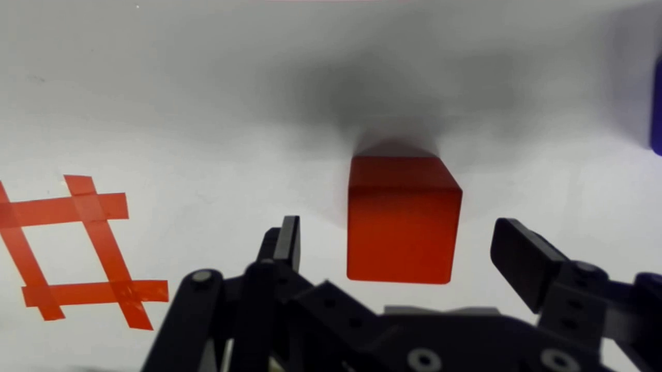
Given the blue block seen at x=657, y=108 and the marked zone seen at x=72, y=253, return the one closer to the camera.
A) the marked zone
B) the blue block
B
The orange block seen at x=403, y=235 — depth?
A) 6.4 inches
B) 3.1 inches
A
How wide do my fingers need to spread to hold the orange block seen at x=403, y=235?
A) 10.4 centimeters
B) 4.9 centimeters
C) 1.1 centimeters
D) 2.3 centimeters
B
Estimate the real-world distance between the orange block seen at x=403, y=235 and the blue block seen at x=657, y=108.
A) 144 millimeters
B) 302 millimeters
A
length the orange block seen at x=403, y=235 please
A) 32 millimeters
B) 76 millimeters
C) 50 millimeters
B
